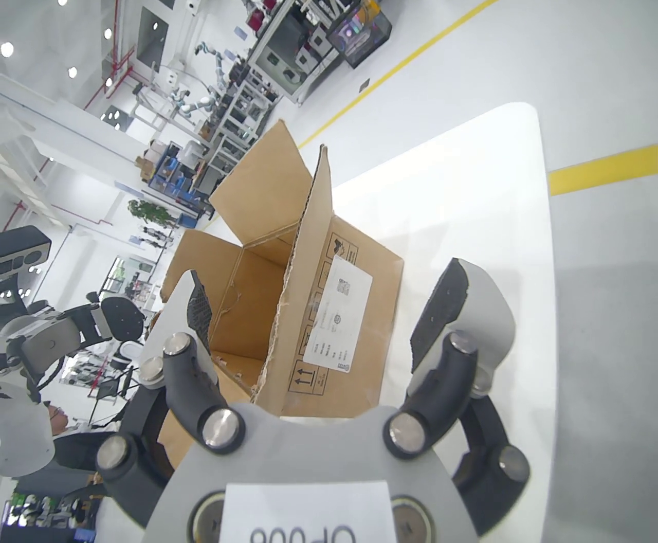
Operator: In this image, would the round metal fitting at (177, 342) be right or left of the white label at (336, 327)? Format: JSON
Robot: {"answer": "left"}
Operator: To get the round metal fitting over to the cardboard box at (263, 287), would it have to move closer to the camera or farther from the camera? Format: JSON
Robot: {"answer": "farther"}
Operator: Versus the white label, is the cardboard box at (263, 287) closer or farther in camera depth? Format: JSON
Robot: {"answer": "farther"}
